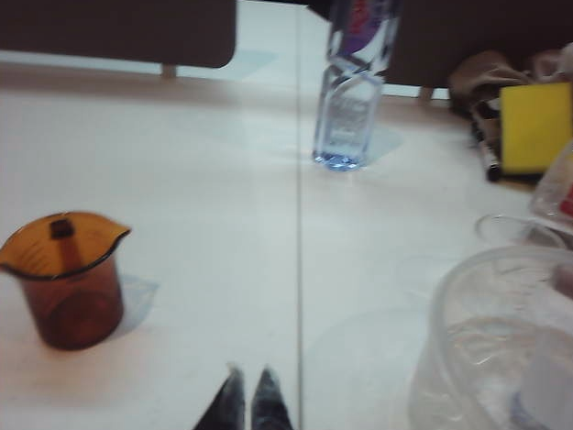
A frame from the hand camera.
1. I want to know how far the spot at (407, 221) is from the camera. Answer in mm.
385 millimetres
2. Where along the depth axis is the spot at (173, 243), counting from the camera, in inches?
13.1 inches
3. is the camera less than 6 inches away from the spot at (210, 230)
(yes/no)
No
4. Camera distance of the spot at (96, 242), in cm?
25.3 centimetres
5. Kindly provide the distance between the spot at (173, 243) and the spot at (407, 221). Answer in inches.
8.2 inches
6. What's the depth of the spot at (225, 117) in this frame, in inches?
21.3 inches
